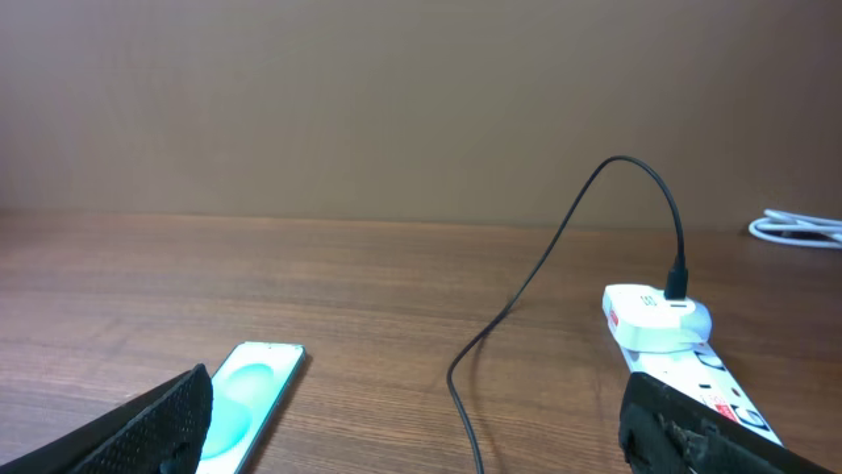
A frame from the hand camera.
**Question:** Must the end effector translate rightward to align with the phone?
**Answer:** No.

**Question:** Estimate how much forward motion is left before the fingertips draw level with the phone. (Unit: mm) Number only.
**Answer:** 202

